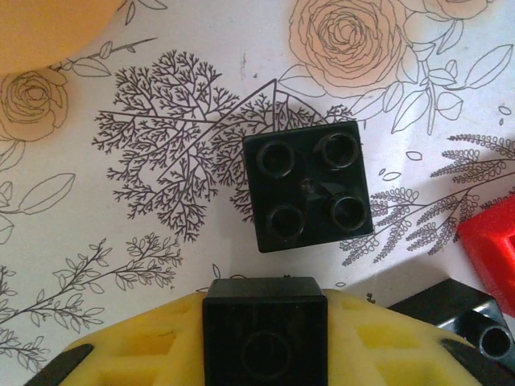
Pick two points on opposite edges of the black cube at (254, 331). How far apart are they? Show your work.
True span ≈ 3.2 cm
Endpoints: (203, 331), (327, 331)
Span in the image = 327 - 203 = 124 px
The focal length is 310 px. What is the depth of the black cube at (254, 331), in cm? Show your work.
Depth = focal length · true span / span in the image = 310 · 3.2 / 124 = 8.0 cm
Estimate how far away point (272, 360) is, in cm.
8.1
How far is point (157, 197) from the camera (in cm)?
10.1
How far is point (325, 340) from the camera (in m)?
0.079
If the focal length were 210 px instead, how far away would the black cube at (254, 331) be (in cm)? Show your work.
Depth = focal length · true span / span in the image = 210 · 3.2 / 124 = 5.4 cm
